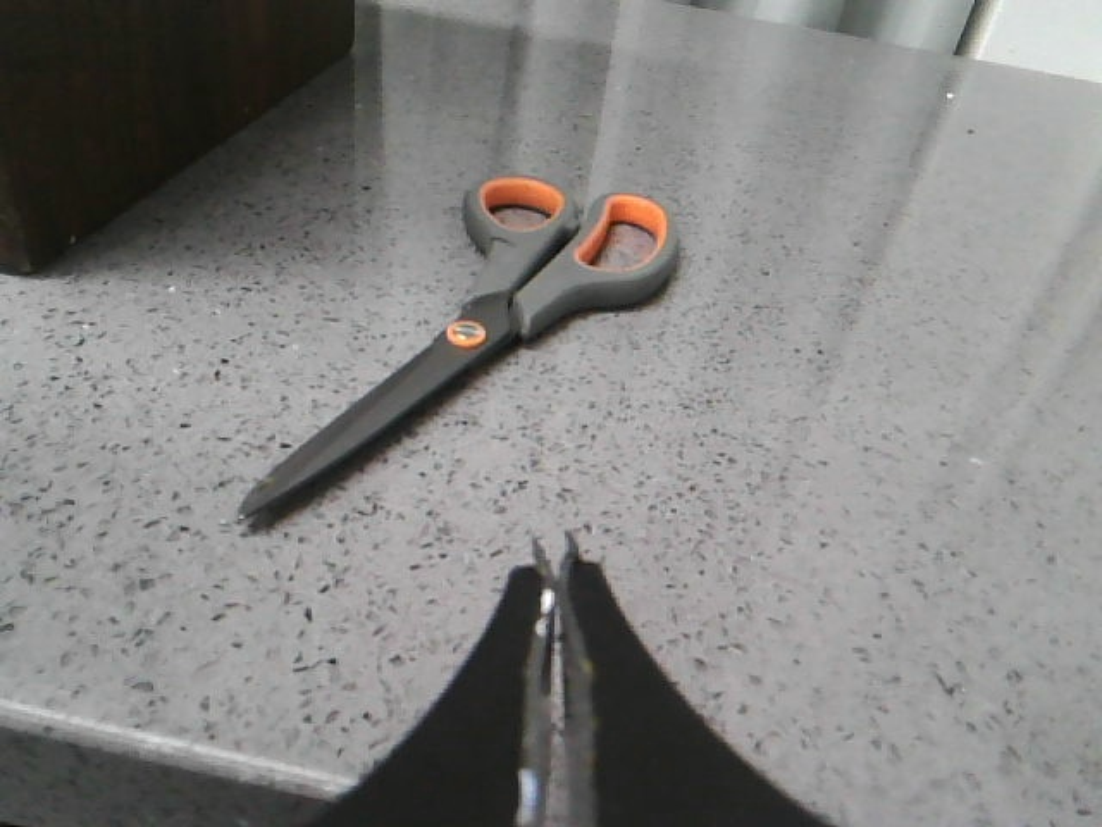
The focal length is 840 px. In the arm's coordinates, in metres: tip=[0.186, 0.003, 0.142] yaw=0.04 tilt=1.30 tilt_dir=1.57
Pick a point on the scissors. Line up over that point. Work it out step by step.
Scissors: pixel (548, 271)
Going straight down, the gripper lands at: (540, 761)
Error right in the image: about 0.002 m
Error up in the image: about 0.146 m
Image right, in the arm's axes = (cos(yaw), sin(yaw)) = (cos(0.04), sin(0.04)) = (0.999, 0.040)
Image up, in the arm's axes = (-sin(yaw), cos(yaw)) = (-0.040, 0.999)
Move = error right * image right + error up * image up = 0.002 * (0.999, 0.040) + 0.146 * (-0.040, 0.999) = (-0.004, 0.146) m
Target = tip + move = (0.186, 0.003) + (-0.004, 0.146) = (0.182, 0.149) m
Distance to move = sqrt((-0.004)^2 + 0.146^2) = 0.146 m
Lined up before the move (within 0.02 m)? 0.146 >= 0.02, so no
